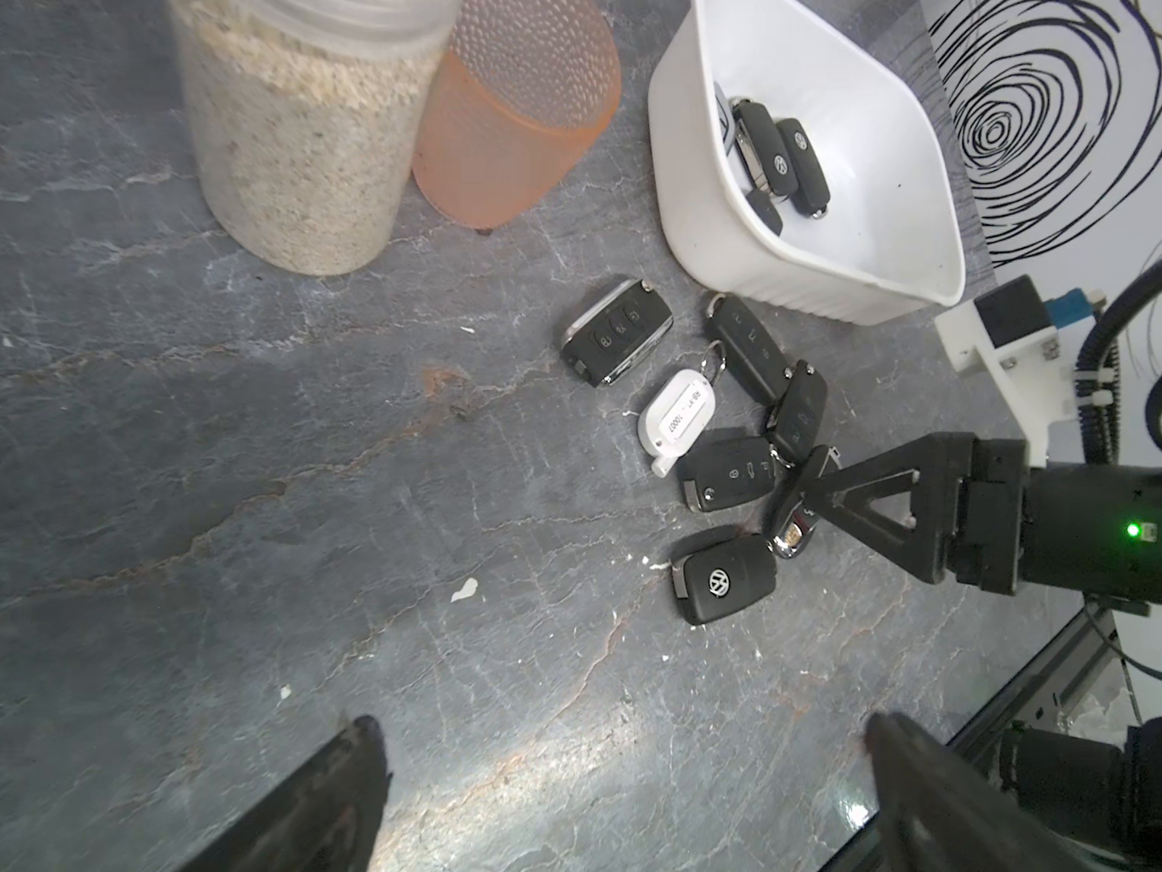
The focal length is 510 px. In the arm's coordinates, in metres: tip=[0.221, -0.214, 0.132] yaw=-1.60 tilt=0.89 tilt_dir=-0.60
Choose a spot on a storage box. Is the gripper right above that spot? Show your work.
Storage box: pixel (679, 185)
Where the gripper would land: (445, 658)
Offset right in the image: about 0.092 m
Offset up in the image: about 0.215 m
Image right, in the arm's axes = (cos(yaw), sin(yaw)) = (cos(-1.60), sin(-1.60)) = (-0.029, -1.000)
Image up, in the arm's axes = (-sin(yaw), cos(yaw)) = (1.000, -0.029)
Move = offset right * image right + offset up * image up = 0.092 * (-0.029, -1.000) + 0.215 * (1.000, -0.029) = (0.212, -0.098) m
Goal = tip + move = (0.221, -0.214) + (0.212, -0.098) = (0.433, -0.312) m
Distance to move = sqrt(0.212^2 + (-0.098)^2) = 0.234 m
Lined up (within 0.02 m)? 0.234 >= 0.02, so no
